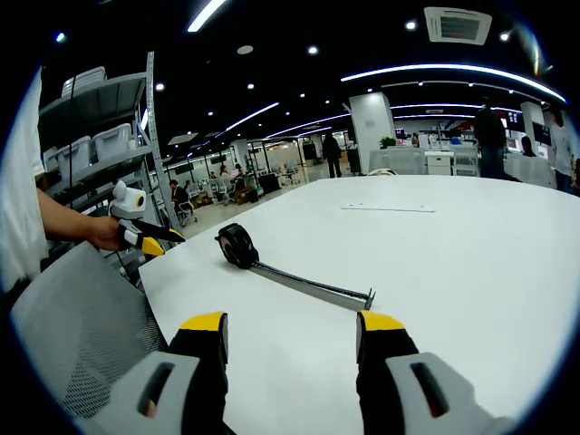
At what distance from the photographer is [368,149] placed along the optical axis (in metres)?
4.614

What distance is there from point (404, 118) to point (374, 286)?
23.178 feet

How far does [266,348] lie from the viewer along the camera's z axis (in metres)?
0.189

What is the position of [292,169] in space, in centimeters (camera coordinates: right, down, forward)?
(-1.5, -148.5, 506.1)

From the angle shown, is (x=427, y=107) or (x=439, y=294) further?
(x=427, y=107)

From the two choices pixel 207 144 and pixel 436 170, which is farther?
pixel 207 144

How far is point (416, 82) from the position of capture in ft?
9.913

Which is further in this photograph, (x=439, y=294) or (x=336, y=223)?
(x=336, y=223)

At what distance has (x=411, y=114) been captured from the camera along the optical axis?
4761mm

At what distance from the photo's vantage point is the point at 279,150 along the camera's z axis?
5272 millimetres

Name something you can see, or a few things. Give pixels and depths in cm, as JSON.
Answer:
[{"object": "blade", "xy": [313, 285], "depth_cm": 27.3}]

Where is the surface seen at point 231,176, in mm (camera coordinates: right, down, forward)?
(-1626, -1290, 4821)

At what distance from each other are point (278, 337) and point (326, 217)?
0.403 metres

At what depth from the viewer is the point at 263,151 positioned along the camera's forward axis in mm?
5363

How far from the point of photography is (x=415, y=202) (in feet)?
1.678

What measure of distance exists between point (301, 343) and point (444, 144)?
17.116 ft

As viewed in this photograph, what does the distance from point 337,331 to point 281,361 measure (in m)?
0.073

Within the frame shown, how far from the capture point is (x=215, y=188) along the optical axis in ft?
16.078
